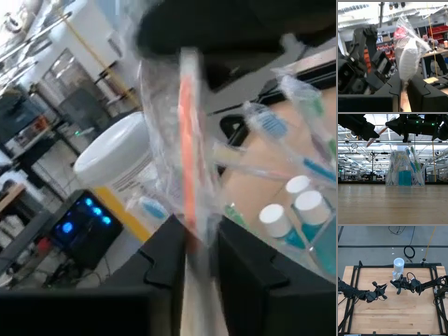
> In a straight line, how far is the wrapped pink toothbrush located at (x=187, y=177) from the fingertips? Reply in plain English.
The wrapped pink toothbrush located at (x=187, y=177) lies roughly 22 millimeters from the fingertips.
